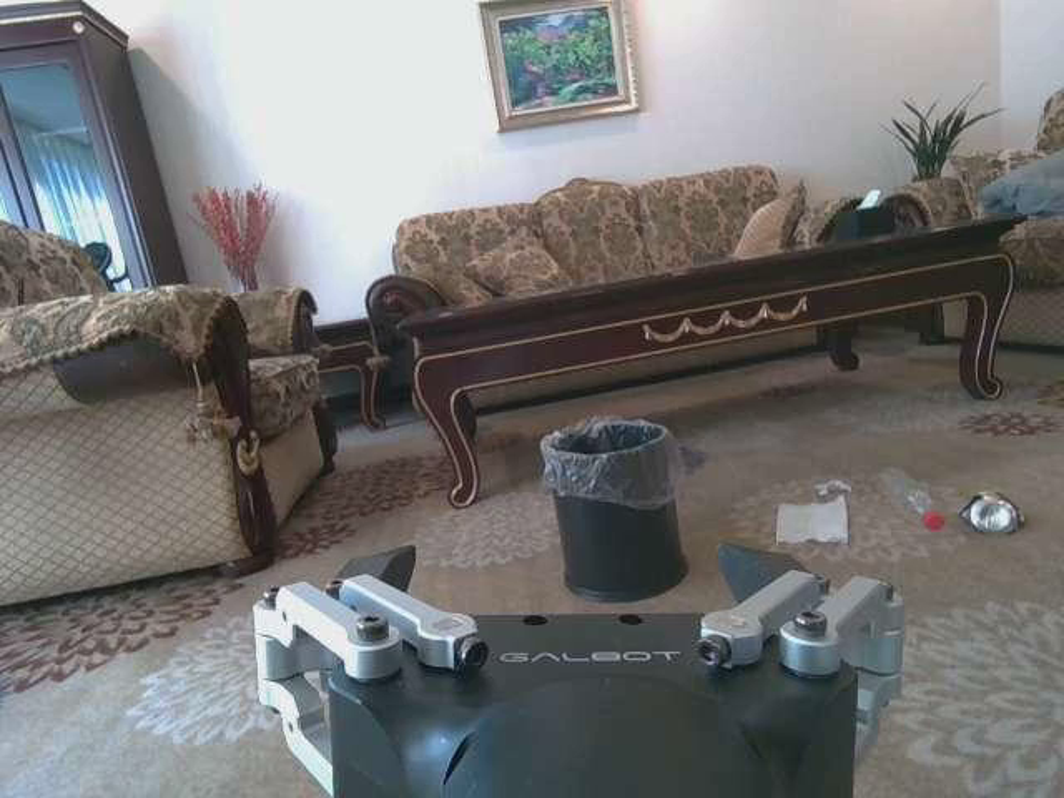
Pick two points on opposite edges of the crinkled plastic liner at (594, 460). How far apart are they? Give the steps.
Real span ≈ 23.6 cm
Edges: (544, 457), (680, 467)
Apparent span = √((680 - 544)² + (467 - 457)²) = 136 px
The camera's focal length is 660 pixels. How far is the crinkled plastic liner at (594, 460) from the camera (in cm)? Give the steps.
Depth = focal length · real span / apparent span = 660 · 23.6 / 136 = 114.5 cm
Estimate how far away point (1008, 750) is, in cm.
67.1
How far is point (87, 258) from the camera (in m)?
2.122
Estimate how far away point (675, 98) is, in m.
3.608
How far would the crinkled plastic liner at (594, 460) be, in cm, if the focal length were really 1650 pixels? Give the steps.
Depth = focal length · real span / apparent span = 1650 · 23.6 / 136 = 286.3 cm
